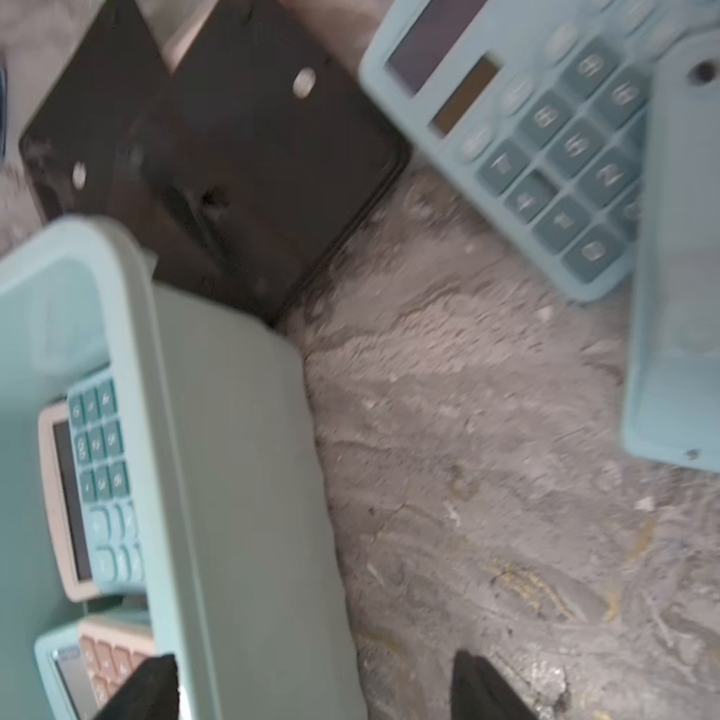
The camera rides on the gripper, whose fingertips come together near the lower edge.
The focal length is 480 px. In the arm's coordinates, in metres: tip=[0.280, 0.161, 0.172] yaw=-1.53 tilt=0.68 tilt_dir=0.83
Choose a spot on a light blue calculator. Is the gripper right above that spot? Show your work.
Light blue calculator: pixel (507, 65)
Spot straight below the gripper: (489, 515)
Offset right in the picture ≈ 0.013 m
Offset up in the picture ≈ 0.185 m
Picture right, in the arm's axes = (cos(yaw), sin(yaw)) = (cos(-1.53), sin(-1.53)) = (0.041, -0.999)
Picture up, in the arm's axes = (-sin(yaw), cos(yaw)) = (0.999, 0.041)
Move = offset right × picture right + offset up × picture up = 0.013 × (0.041, -0.999) + 0.185 × (0.999, 0.041) = (0.185, -0.005) m
Goal = tip + move = (0.280, 0.161) + (0.185, -0.005) = (0.465, 0.156) m
Length of the move = √(0.185² + (-0.005)²) = 0.185 m
Lined up (within 0.02 m)? 0.185 ≥ 0.02, so no
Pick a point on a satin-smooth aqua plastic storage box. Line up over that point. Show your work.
Satin-smooth aqua plastic storage box: pixel (68, 309)
Spot straight below the gripper: (489, 515)
Offset right in the picture ≈ -0.158 m
Offset up in the picture ≈ 0.090 m
Picture right, in the arm's axes = (cos(yaw), sin(yaw)) = (cos(-1.53), sin(-1.53)) = (0.041, -0.999)
Picture up, in the arm's axes = (-sin(yaw), cos(yaw)) = (0.999, 0.041)
Move = offset right × picture right + offset up × picture up = -0.158 × (0.041, -0.999) + 0.090 × (0.999, 0.041) = (0.083, 0.162) m
Goal = tip + move = (0.280, 0.161) + (0.083, 0.162) = (0.363, 0.323) m
Length of the move = √(0.083² + 0.162²) = 0.182 m
Lined up before moving (within 0.02 m)? 0.182 ≥ 0.02, so no
